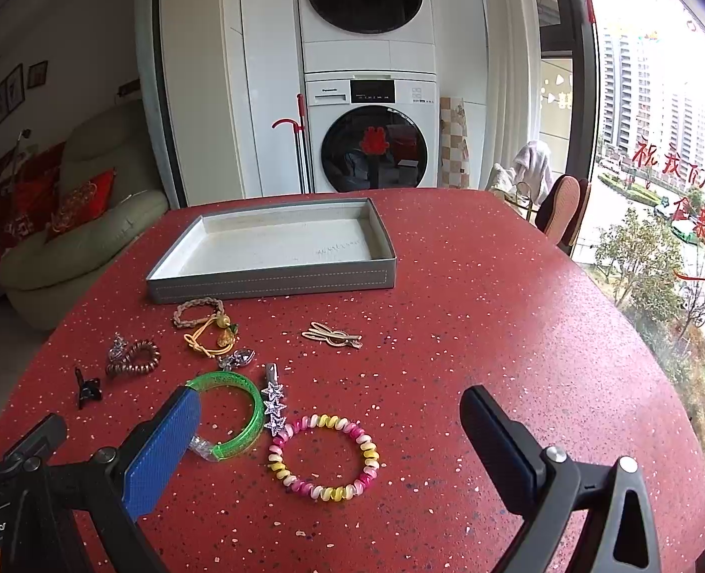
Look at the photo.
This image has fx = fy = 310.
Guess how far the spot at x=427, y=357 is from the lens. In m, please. 0.255
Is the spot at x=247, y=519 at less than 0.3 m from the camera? yes
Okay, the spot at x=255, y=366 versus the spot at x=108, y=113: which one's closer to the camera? spot at x=255, y=366
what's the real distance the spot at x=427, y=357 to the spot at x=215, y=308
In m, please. 0.230
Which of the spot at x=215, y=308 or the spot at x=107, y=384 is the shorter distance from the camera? spot at x=107, y=384
